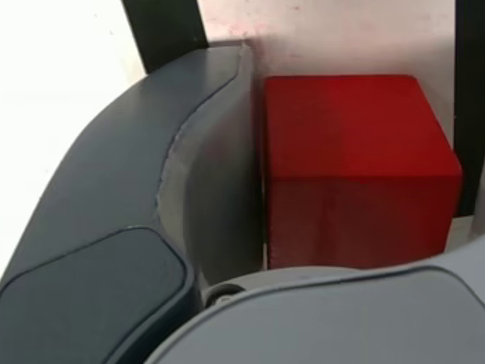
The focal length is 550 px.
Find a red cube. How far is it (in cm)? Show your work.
Position in the image: (364, 173)
Opposite edges: (266, 172), (460, 172)
Size in pixels = 460 - 266 = 194 px
Actual size: about 3.9 cm
Distance = focal length * actual size / size in pixels = 550 * 3.9 / 194 = 11.1 cm
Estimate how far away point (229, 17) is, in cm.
13.6
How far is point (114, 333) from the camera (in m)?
0.063
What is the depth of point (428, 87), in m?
0.147
